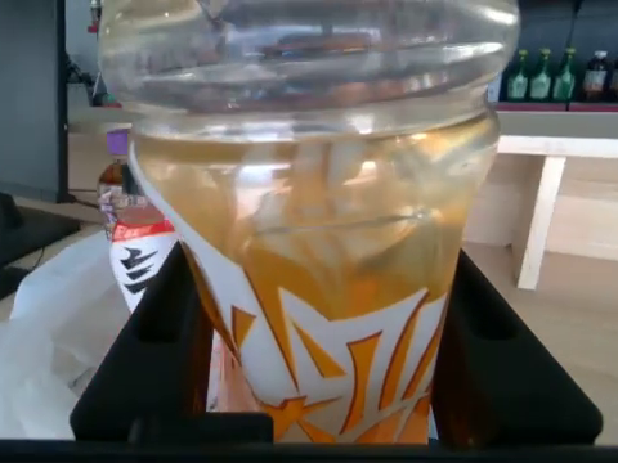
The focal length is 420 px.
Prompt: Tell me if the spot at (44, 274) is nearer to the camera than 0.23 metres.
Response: no

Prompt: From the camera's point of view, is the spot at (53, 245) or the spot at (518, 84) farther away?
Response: spot at (518, 84)

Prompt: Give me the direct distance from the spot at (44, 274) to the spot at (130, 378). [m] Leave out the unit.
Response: 0.389

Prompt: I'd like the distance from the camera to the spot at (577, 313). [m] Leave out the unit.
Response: 0.446

